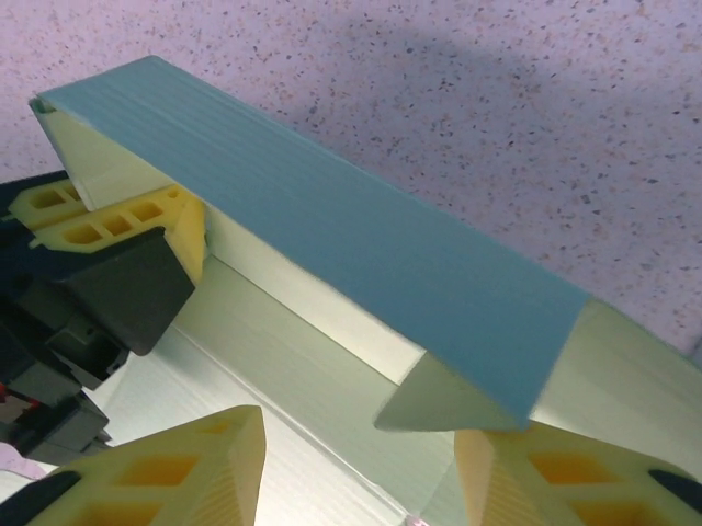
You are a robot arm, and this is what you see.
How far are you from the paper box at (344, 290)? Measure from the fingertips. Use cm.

3.3

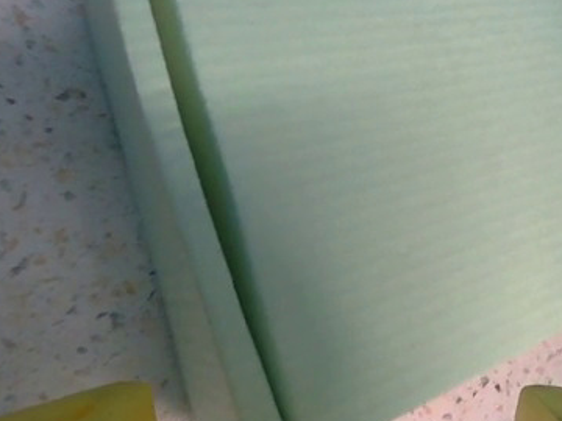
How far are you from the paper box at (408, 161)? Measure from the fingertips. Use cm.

5.6

